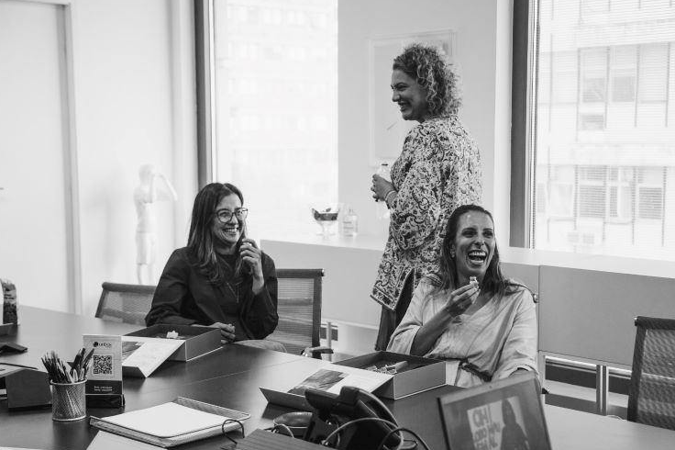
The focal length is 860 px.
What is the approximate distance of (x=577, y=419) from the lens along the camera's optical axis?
6.80 ft

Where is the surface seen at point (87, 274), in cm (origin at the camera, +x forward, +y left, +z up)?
(590, 171, -33)

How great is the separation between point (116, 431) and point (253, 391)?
45cm

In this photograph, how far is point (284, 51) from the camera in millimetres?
6072

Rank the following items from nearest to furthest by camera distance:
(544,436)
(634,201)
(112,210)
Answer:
(544,436)
(634,201)
(112,210)

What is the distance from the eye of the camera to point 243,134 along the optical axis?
6352mm

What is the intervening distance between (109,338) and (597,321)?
2373mm

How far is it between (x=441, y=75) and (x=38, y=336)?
1.83 meters

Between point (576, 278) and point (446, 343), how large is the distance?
1384 millimetres

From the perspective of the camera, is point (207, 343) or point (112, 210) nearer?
point (207, 343)

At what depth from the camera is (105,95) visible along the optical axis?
19.6 feet

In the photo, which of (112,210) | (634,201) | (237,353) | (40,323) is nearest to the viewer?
(237,353)

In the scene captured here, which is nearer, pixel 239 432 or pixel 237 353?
pixel 239 432

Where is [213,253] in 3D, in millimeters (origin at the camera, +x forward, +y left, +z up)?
(3337, 480, -112)

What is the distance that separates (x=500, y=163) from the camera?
477cm

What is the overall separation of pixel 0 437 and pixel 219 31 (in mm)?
4836

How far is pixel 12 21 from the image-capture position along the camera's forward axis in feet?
18.1

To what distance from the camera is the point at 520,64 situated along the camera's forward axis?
15.7 feet

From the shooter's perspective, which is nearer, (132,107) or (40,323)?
(40,323)

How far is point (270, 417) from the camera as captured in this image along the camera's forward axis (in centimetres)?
211

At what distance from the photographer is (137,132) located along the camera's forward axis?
619 centimetres

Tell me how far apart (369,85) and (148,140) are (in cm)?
189

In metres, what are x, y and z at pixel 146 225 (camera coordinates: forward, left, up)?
(5.94, 1.31, 0.00)
